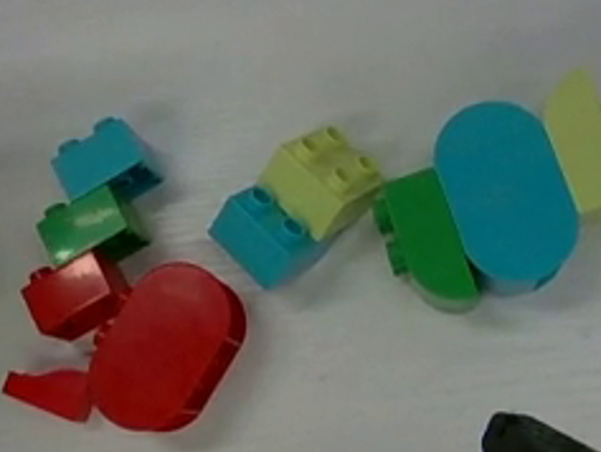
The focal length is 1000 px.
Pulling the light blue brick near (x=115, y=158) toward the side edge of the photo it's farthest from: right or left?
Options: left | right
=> right
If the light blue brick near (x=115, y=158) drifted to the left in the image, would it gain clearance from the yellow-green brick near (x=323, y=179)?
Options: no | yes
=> yes
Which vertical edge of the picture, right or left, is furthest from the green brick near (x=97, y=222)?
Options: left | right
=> right
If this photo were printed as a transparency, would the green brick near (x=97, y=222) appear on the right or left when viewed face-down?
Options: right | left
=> right
